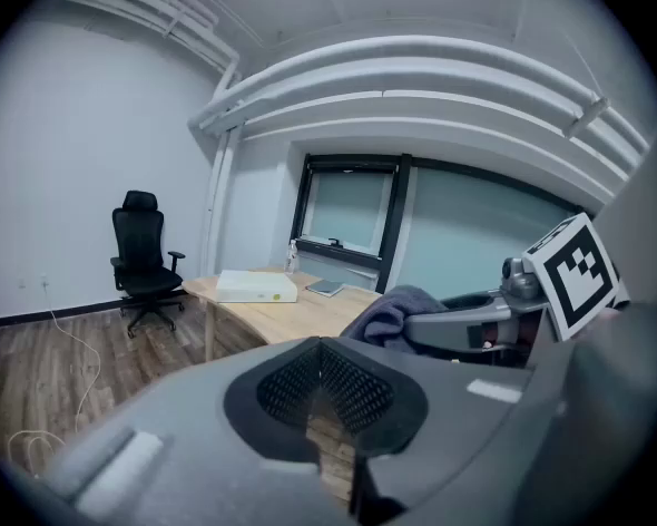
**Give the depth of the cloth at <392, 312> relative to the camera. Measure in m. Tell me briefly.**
0.15 m.

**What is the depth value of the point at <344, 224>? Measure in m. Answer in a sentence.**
It's about 1.51 m away.

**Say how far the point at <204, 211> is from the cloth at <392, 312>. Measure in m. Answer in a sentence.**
I get 2.29 m.

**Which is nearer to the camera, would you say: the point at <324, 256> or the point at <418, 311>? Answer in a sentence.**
It's the point at <418, 311>.

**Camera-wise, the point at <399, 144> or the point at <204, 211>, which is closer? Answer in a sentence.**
The point at <399, 144> is nearer the lens.

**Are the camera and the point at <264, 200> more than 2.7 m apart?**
no

